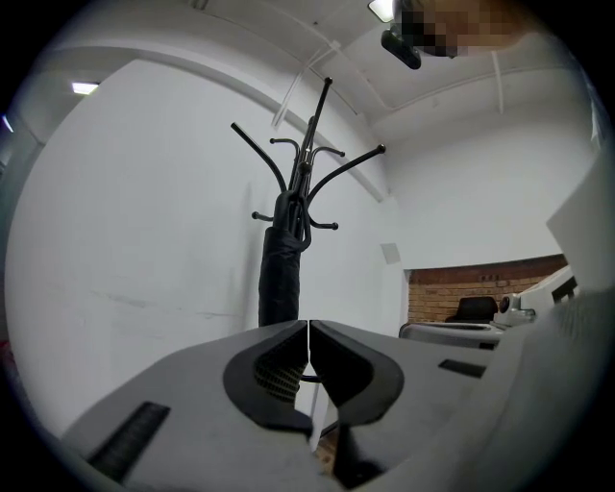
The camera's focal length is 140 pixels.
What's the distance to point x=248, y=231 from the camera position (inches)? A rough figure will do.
The z-distance from the camera to point x=248, y=231 is 22 in.
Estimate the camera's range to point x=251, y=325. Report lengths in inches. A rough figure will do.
The distance from the camera to point x=251, y=325 is 20 in.
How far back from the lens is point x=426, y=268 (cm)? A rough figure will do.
Point x=426, y=268 has a depth from the camera of 113 cm.
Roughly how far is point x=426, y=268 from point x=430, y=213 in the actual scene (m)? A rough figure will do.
The direct distance between point x=426, y=268 and point x=430, y=213 works out to 0.57 m.
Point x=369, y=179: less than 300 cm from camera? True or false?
True
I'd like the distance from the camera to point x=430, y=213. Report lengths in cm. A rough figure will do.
Relative to the camera, point x=430, y=213 sits at a depth of 120 cm.
